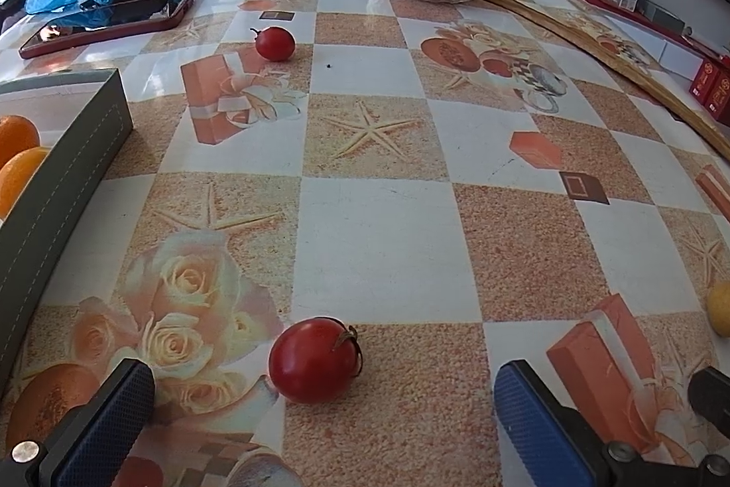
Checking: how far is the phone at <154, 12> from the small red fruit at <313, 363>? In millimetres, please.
324 millimetres.
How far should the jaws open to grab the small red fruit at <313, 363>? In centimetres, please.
2.4 centimetres.
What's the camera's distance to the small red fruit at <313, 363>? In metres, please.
0.100 metres.
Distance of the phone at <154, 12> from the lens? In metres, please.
0.283 metres.
